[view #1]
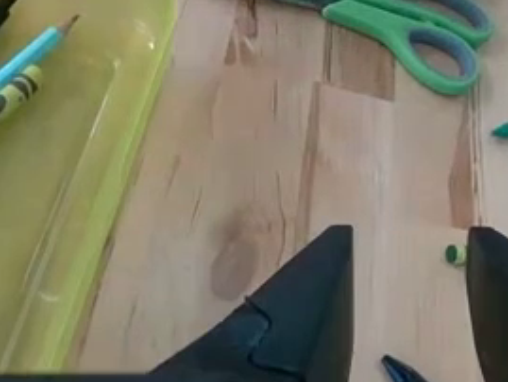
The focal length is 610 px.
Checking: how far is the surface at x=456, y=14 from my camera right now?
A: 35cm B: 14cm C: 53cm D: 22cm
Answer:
A
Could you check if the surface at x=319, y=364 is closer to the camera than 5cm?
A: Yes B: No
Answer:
B
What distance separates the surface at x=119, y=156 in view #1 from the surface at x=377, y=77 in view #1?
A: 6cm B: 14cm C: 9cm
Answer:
B
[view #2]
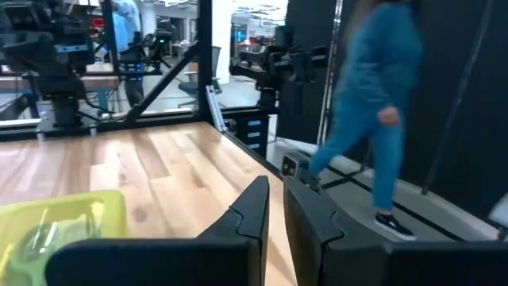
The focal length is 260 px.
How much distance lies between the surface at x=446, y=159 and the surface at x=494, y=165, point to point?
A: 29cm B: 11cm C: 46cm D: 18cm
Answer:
A
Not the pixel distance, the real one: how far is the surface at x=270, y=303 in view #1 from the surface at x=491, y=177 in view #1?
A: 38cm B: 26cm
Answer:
B
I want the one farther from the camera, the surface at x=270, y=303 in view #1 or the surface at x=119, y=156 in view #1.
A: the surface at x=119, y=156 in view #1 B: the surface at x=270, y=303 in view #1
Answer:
A
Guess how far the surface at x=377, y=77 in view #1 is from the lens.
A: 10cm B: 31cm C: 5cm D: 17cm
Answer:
B
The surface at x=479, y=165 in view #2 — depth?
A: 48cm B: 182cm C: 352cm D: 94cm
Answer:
B
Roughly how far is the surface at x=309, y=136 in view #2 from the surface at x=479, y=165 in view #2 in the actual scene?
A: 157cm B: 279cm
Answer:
A
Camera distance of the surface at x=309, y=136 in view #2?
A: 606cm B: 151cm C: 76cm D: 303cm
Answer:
D
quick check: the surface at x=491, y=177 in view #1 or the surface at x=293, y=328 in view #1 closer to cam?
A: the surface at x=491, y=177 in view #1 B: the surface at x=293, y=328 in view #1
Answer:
B
